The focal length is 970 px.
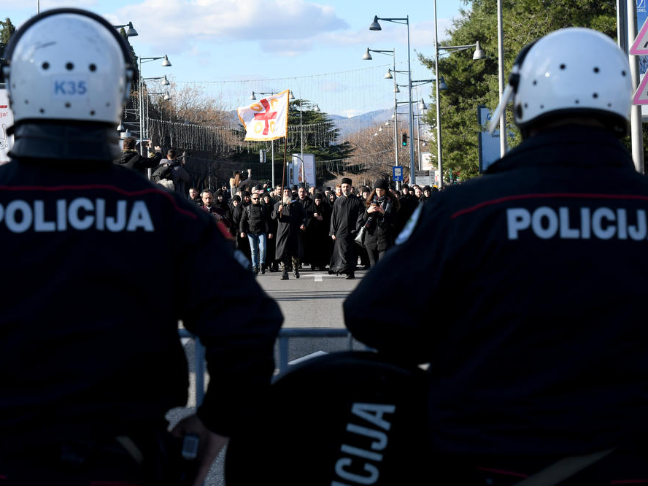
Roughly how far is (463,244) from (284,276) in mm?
16760

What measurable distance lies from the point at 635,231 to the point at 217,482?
338cm

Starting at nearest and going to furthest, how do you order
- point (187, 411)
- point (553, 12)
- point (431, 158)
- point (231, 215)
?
point (187, 411), point (231, 215), point (553, 12), point (431, 158)

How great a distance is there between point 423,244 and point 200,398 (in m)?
2.48

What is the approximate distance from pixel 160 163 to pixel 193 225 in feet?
36.5

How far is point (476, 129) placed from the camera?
55096mm

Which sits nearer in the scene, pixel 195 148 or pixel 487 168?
pixel 487 168

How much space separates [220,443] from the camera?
2.30 meters

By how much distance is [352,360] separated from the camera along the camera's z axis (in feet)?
8.00

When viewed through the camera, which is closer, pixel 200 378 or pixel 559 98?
pixel 559 98

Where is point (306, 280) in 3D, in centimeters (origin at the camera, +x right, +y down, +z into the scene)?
(-35, 73, 1876)

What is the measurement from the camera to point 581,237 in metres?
2.12

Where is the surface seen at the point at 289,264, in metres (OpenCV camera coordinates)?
(-0.71, 0.44, 19.90)

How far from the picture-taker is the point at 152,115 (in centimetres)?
7027

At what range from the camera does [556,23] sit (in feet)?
98.1

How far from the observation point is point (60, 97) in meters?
2.14

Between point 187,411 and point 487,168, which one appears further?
point 187,411

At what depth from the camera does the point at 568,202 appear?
2.15 metres

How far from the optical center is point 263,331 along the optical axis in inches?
86.6

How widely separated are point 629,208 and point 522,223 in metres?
0.26

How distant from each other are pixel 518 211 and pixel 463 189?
147mm

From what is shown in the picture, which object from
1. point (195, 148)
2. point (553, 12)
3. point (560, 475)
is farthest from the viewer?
point (195, 148)

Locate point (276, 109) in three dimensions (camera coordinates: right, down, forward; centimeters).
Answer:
(-132, -369, 2673)
